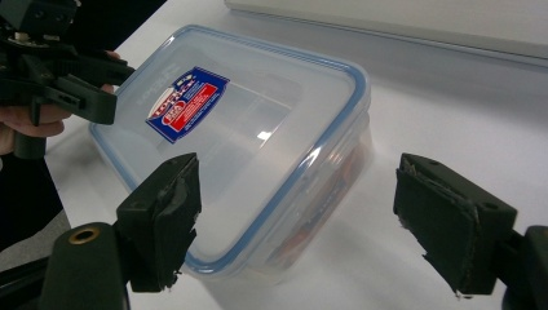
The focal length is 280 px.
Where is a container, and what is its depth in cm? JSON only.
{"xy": [248, 101], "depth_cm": 15.0}
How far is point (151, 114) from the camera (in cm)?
18.2
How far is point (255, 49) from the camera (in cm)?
17.0
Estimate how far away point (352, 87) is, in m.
0.129
